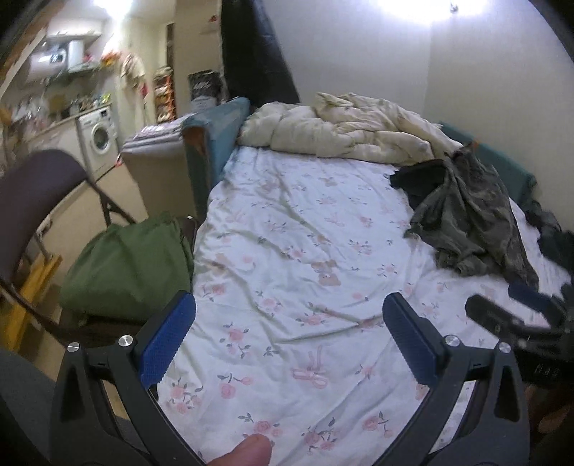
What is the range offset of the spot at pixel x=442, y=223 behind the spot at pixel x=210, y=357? approximately 18.9 cm
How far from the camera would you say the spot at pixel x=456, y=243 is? approximately 37.7 cm
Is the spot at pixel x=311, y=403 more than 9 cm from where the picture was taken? yes
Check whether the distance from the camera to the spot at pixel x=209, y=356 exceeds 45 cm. no
